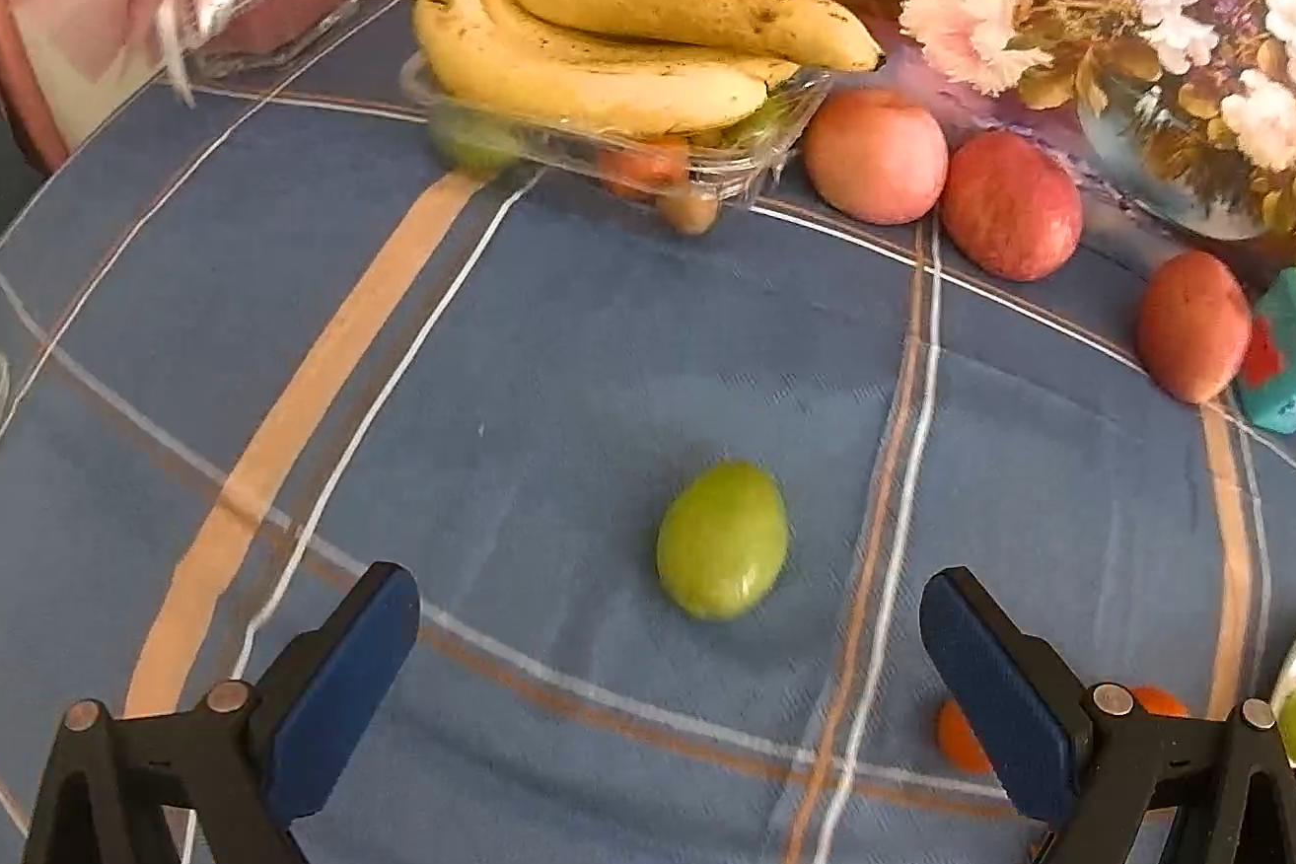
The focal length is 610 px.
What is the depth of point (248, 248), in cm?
24.8
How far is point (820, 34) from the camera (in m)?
0.21
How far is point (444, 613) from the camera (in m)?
0.18
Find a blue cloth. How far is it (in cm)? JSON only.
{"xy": [556, 336], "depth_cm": 23.6}
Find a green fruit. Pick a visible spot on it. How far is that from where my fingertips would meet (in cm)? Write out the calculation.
Where the fingertips would meet: at (662, 545), depth ≈ 13.1 cm
Green fruit: at (721, 541), depth ≈ 17.1 cm
Forward = object depth - fingertip depth = 17.1 - 13.1 = 4.0 cm
Right of the fingertips ≈ 1.7 cm
Down from the fingertips ≈ 1.0 cm
Distance = √(forward² + right² + down²) = √(4.0² + 1.7² + 1.0²) = 4.5 cm
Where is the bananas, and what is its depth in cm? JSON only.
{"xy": [616, 31], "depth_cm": 24.2}
